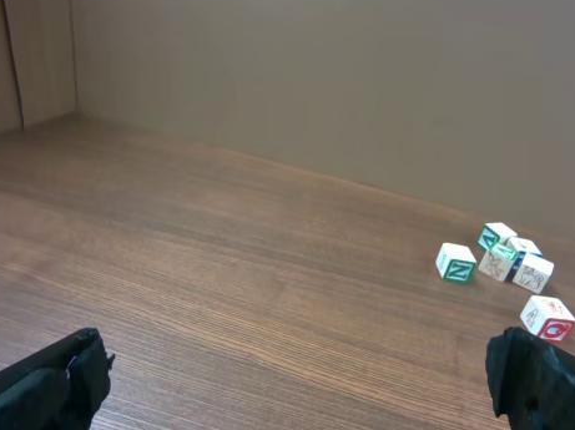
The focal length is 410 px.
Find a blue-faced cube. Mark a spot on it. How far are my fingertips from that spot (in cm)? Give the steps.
Where the fingertips would meet: at (299, 349), depth ~ 9.5 cm
Blue-faced cube: at (457, 262), depth ~ 43.3 cm
Ahead = object depth - fingertip depth = 43.3 - 9.5 = 33.8 cm
Right of the fingertips ~ 16.6 cm
Down from the fingertips ~ 2.6 cm
Distance = sqrt(ahead**2 + right**2 + down**2) = sqrt(33.8**2 + 16.6**2 + 2.6**2) = 37.7 cm
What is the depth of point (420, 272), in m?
0.450
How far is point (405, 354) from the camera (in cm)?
34.0
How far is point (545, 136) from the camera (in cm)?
53.8
